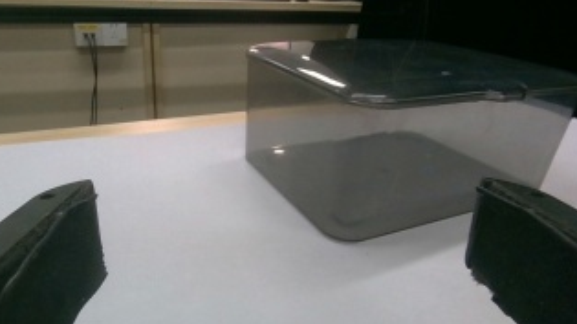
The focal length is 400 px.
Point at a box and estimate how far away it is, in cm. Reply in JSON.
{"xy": [387, 119], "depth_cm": 23.1}
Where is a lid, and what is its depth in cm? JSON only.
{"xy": [385, 74], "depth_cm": 26.8}
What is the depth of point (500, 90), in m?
0.26
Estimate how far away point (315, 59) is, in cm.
30.1
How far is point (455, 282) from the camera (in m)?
0.24
